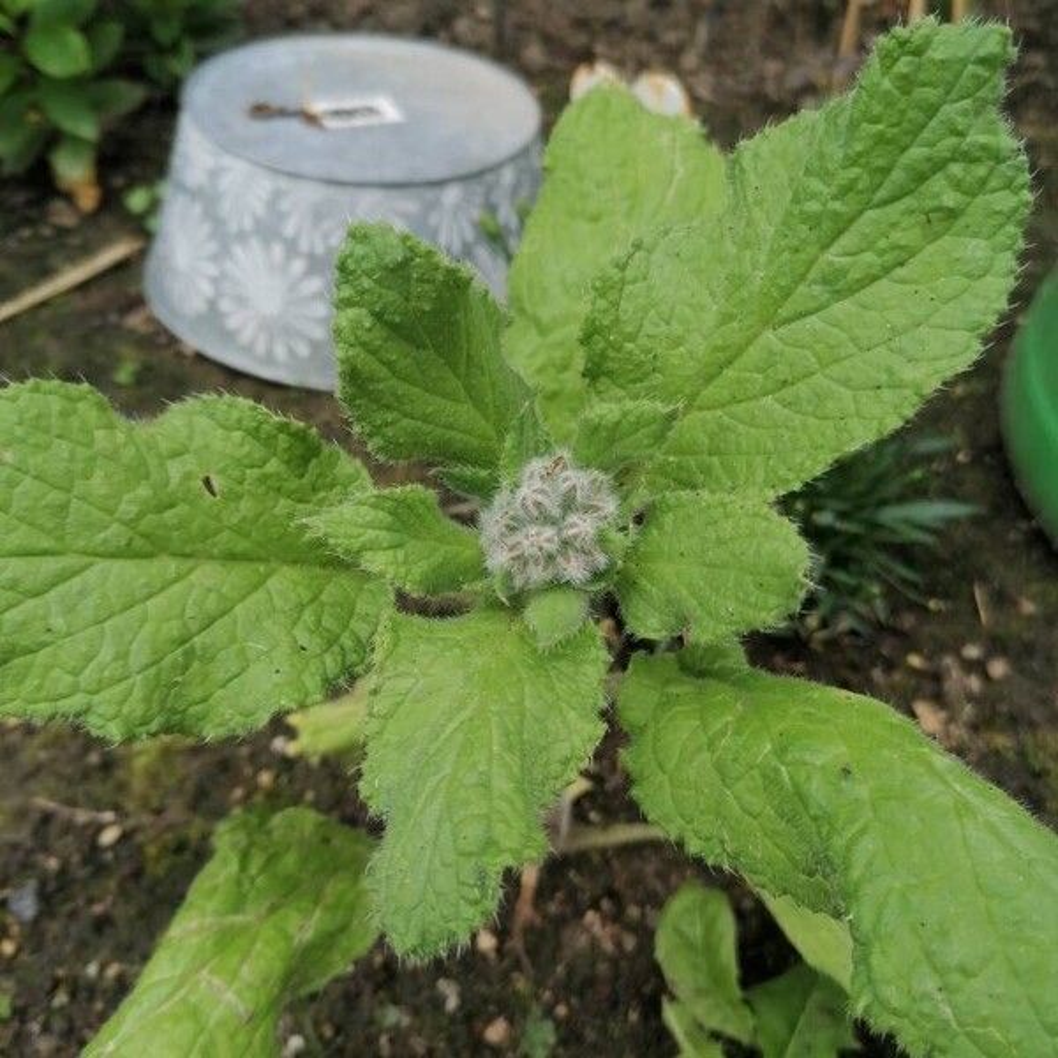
* **more distant of the metal tin near 321,180 / the fuzzy flower bud cluster near 549,524:** The metal tin.
* **more distant of the hairy leaf near 826,270 / the green leafy plant in background near 871,533:** The green leafy plant in background.
* **more distant of the surface at 954,515 / the surface at 25,221:** The surface at 25,221.
* **more distant of the surface at 753,59 / the surface at 709,785:** The surface at 753,59.
* **range the hairy leaf near 826,270 to the green leafy plant in background near 871,533:** 19 centimetres.
